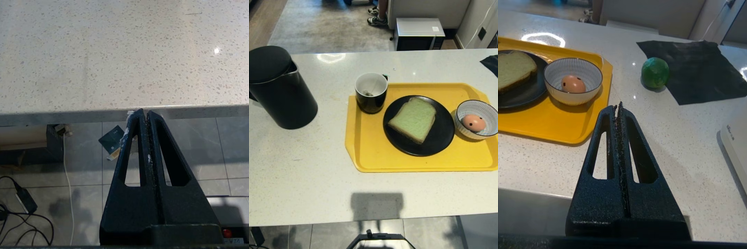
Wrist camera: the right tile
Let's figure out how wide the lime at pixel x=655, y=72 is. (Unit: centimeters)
6.3cm
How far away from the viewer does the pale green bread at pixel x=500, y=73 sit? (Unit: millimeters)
474mm
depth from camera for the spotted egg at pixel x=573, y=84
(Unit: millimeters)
444mm
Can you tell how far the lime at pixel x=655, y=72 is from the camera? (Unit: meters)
0.498m
